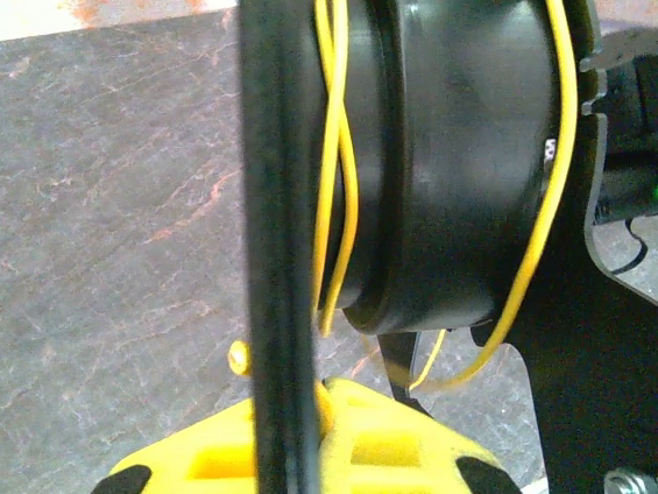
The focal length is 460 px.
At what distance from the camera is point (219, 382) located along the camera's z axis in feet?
1.52

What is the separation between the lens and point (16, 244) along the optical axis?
0.47m

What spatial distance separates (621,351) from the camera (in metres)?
0.09

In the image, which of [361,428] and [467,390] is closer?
[361,428]

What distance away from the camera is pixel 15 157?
1.630 feet

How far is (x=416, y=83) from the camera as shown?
93mm

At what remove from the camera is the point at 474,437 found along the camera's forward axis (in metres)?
0.50

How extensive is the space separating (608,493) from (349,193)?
7.6 centimetres

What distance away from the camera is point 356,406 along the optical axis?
0.250 ft

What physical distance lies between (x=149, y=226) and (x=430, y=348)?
1.128ft

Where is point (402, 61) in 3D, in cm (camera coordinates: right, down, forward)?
(1.5, -3.8, 9.2)

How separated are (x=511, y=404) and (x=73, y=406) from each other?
458 mm

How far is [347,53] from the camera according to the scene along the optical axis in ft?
0.31

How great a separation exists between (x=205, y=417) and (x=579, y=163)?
43.2 centimetres

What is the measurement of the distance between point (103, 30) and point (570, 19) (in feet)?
2.11

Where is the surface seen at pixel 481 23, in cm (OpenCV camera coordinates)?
(3.2, -4.7, 9.6)

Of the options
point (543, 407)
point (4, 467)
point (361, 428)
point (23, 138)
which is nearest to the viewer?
point (361, 428)

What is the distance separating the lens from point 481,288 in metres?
0.11

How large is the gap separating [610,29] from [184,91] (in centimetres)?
71.0

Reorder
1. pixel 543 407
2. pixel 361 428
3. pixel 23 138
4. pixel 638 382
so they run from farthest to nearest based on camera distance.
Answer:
pixel 23 138
pixel 543 407
pixel 638 382
pixel 361 428

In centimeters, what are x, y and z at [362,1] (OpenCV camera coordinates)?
(0.7, -5.3, 9.8)

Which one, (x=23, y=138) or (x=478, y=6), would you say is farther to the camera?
(x=23, y=138)
